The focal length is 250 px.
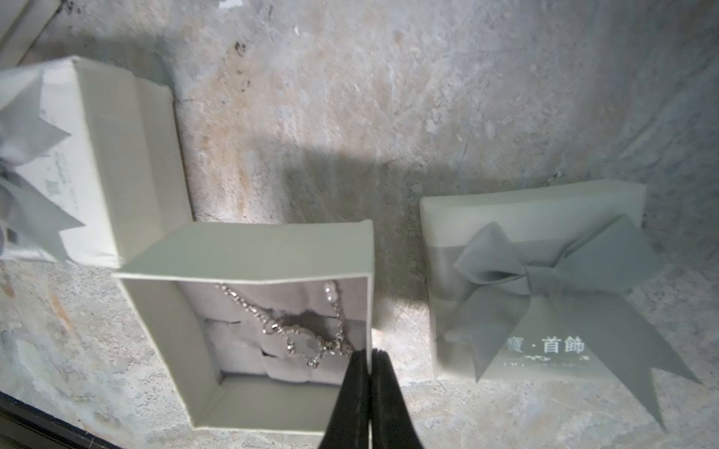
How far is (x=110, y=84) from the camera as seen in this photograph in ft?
0.320

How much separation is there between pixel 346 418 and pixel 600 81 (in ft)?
0.451

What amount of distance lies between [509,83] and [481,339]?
9.4 centimetres

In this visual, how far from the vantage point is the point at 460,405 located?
13.4cm

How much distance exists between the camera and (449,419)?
0.449ft

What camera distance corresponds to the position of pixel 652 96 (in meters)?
0.094

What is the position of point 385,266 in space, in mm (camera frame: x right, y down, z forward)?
(10, 20, 124)

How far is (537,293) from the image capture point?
0.090 meters

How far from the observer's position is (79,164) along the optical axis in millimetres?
96

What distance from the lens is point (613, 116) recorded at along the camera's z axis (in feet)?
0.317

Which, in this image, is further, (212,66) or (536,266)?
(212,66)

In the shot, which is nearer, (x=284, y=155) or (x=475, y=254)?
(x=475, y=254)

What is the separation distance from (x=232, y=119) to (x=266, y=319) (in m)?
0.089

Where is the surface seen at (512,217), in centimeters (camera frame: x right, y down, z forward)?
(5.3, -0.1, 9.1)

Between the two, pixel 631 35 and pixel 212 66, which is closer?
pixel 631 35

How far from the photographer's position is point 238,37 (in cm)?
11.3

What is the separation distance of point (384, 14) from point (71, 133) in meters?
0.128

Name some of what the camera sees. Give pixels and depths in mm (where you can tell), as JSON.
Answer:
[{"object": "open box", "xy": [163, 322]}, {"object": "lift-off lid jewelry box", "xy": [249, 253]}, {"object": "marble tabletop", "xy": [389, 116], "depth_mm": 110}, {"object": "necklace", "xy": [299, 341]}]
